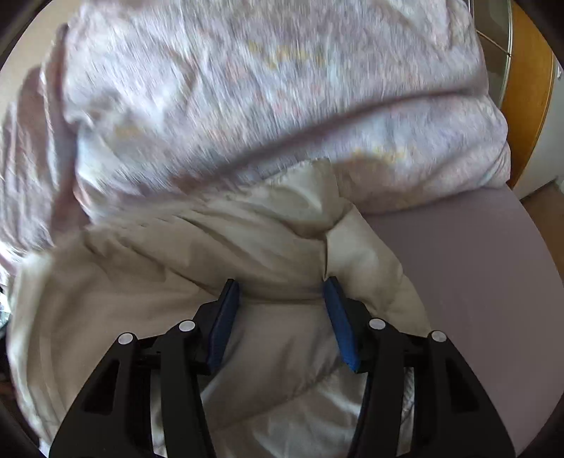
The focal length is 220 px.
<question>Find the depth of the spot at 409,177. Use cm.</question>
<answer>20.4</answer>
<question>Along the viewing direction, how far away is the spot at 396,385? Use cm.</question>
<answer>4.3</answer>
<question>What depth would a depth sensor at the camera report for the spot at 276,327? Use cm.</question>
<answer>11.1</answer>
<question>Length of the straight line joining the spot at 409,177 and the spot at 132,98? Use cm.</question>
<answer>30.9</answer>
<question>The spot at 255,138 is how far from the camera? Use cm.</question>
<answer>18.2</answer>
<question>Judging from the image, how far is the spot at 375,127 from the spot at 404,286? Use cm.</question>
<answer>15.6</answer>
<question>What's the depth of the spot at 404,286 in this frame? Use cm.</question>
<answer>11.2</answer>
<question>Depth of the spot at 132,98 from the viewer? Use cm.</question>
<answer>15.5</answer>
